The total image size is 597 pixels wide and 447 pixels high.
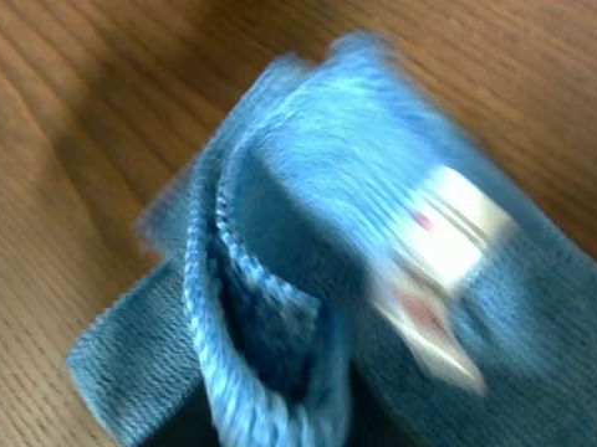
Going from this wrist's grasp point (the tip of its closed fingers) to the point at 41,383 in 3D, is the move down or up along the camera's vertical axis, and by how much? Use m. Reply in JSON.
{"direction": "down", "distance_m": 0.021}

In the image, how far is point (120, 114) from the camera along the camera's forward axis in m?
0.162

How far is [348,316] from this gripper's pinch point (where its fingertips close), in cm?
4.1

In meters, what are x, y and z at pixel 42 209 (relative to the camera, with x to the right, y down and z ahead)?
(-0.100, -0.006, 0.153)

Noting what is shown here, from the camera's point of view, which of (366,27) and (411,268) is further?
(366,27)

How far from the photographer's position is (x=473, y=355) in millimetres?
124

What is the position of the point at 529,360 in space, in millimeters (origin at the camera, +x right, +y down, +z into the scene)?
(68, 41, 122)

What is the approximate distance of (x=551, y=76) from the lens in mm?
153

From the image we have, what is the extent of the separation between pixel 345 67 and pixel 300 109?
0.030 meters

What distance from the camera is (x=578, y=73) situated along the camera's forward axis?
6.02 inches

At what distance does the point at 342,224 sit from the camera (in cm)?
13.5

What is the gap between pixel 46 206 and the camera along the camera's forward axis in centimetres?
15.3

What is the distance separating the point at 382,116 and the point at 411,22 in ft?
0.163

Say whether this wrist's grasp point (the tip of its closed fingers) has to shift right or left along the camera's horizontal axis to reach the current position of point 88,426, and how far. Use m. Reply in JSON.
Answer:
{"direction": "left", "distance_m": 0.066}

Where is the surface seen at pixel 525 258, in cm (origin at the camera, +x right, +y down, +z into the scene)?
(7.2, 1.1, 13.1)

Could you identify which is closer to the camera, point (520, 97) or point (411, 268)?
point (411, 268)

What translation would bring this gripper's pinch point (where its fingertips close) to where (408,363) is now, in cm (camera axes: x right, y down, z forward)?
(3.8, 0.9, 3.0)

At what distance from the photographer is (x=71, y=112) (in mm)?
164

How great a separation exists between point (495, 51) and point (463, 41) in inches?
0.50

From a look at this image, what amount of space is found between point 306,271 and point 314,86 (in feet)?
0.227

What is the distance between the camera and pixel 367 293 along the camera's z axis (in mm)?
131

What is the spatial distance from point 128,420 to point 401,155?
124 millimetres

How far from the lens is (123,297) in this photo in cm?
14.1

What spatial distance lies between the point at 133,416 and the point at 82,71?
0.461 feet
